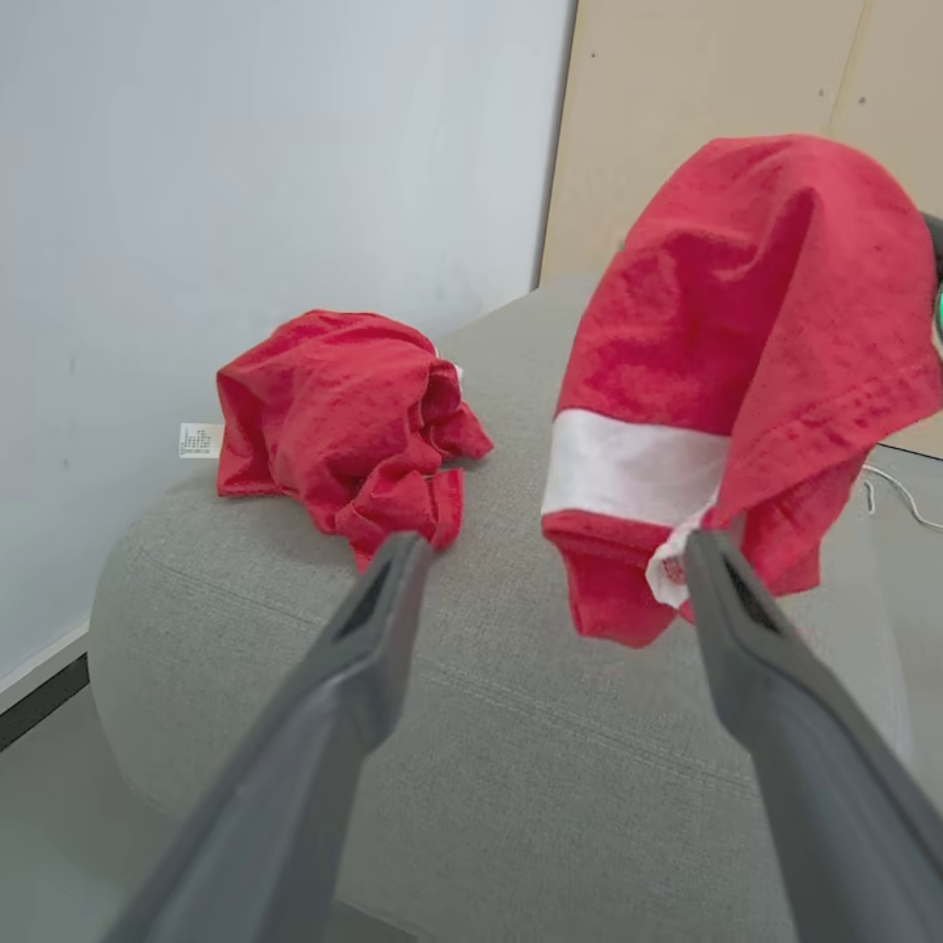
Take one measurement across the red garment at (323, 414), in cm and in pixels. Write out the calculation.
Real size ≈ 17.6 cm
Endpoints: (228, 364), (463, 488)
Apparent size = √((463 - 228)² + (488 - 364)²) = 266 px
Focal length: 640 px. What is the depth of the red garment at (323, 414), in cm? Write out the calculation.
Distance from the camera = focal length · real size / apparent size = 640 · 17.6 / 266 = 42.3 cm
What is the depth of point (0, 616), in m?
0.58
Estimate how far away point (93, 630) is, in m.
0.44
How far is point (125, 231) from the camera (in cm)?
58.7
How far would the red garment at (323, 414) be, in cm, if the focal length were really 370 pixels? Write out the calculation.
Distance from the camera = focal length · real size / apparent size = 370 · 17.6 / 266 = 24.5 cm
